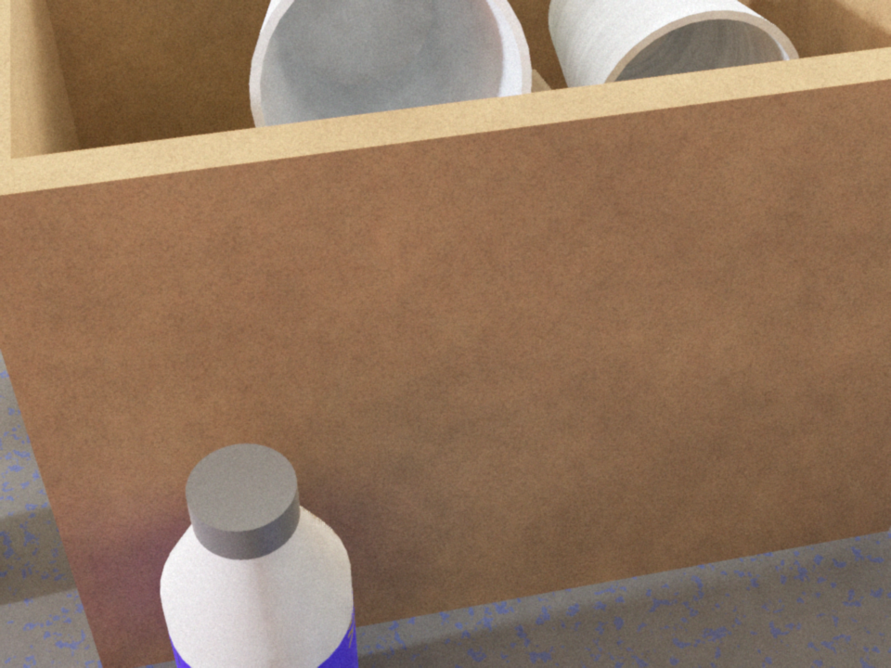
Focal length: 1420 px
Estimate how far from the lens the bottle at (x=256, y=571) is. Measure in meters. No need to be exact.
=> 0.39 m
Give an estimate of the distance between the bottle at (x=256, y=571) and the point at (x=426, y=191). Measure in meters. No need to be exact.
=> 0.11 m
the depth at the point at (x=534, y=292)? Measure in meters. No need to be exact.
=> 0.41 m
Tell me the distance between the camera and the point at (x=750, y=372). Measure in meters. No need to be exact.
=> 0.46 m
So how far away from us is the point at (x=426, y=191) in this picture? Measure in meters. No need to be exact.
=> 0.38 m
I'd like the distance from the camera to the point at (x=788, y=499). Measure in meters. No need to be exact.
=> 0.52 m
How far off is the point at (x=500, y=92) from whoever took this picture? Measure in meters. No need to be exact.
=> 0.44 m
